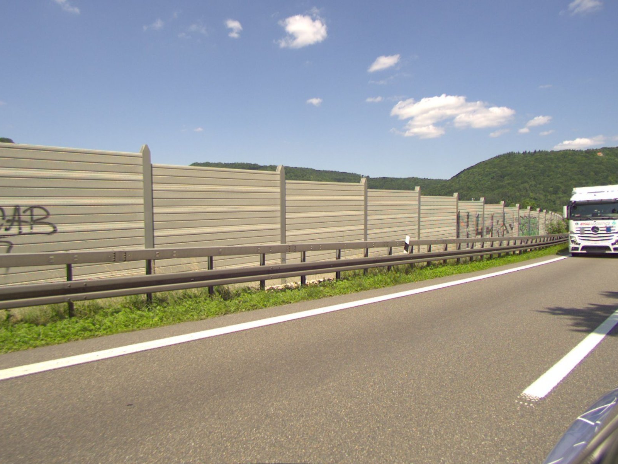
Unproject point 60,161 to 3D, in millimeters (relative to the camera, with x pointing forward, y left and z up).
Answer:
(6988, 4760, 1299)

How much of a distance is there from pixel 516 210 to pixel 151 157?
86.9 ft

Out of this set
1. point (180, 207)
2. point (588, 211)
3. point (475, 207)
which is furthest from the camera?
point (588, 211)

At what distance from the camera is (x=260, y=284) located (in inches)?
346

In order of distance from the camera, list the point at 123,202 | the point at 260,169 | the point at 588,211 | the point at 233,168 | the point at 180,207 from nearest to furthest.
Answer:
1. the point at 123,202
2. the point at 180,207
3. the point at 233,168
4. the point at 260,169
5. the point at 588,211

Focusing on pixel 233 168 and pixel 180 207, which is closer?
pixel 180 207

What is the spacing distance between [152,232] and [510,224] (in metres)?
25.2

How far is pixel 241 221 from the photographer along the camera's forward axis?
10.0 m

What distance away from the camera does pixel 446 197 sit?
18.8 metres

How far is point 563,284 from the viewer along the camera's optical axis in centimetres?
1092

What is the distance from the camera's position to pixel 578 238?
2275cm

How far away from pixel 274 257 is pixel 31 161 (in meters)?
6.20

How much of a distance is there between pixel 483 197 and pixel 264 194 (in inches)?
655

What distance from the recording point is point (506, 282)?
11279 millimetres

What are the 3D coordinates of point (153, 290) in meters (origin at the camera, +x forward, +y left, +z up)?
(6.52, 2.72, -0.98)

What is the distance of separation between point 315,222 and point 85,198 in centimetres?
664

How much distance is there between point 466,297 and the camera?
8.86m

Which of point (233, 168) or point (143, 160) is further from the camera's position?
point (233, 168)

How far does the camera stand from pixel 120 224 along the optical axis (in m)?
7.85

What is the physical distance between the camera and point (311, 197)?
39.1 ft

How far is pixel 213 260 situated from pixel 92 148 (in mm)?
3650

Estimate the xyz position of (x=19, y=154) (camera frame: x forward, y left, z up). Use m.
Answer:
(6.51, 5.21, 1.35)

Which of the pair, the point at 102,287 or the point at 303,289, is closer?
the point at 102,287
